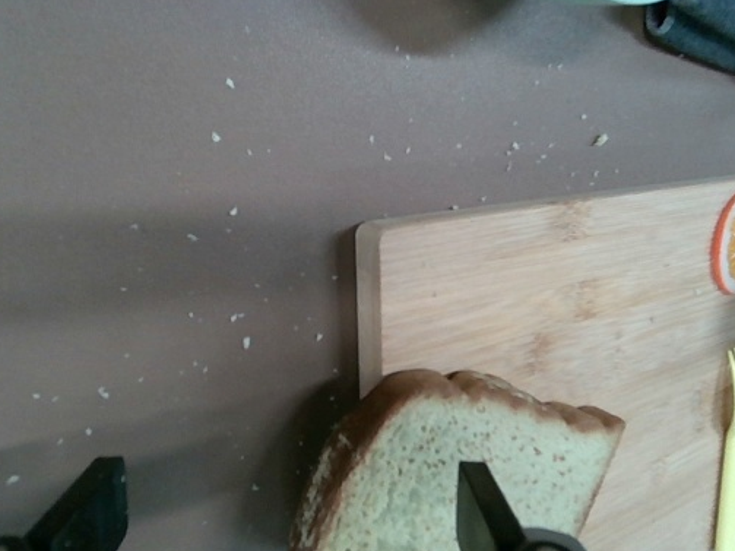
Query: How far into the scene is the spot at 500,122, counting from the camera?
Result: 23.1 cm
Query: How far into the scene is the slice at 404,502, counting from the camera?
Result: 19.8 cm
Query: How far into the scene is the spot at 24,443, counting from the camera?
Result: 16.1 cm
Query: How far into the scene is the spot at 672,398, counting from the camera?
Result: 31.1 cm
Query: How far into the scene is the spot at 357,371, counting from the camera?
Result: 21.9 cm
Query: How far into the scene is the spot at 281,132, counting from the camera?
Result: 18.4 cm
